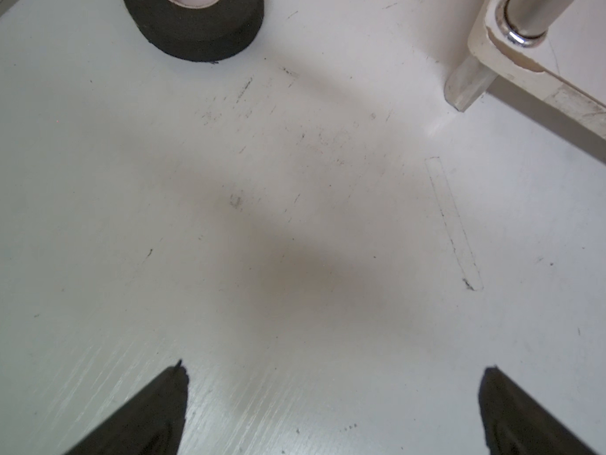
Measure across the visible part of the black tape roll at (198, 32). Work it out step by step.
Actual size: about 8.3 cm
Opposite edges: (126, 7), (263, 7)
Size in pixels = 263 - 126 = 137 px
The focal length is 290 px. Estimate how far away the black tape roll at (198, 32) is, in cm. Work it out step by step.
Depth = focal length * actual size / size in pixels = 290 * 8.3 / 137 = 17.6 cm
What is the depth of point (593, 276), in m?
0.210
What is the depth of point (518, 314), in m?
0.195
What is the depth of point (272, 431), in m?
0.159
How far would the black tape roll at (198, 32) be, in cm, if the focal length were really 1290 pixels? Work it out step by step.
Depth = focal length * actual size / size in pixels = 1290 * 8.3 / 137 = 78.2 cm
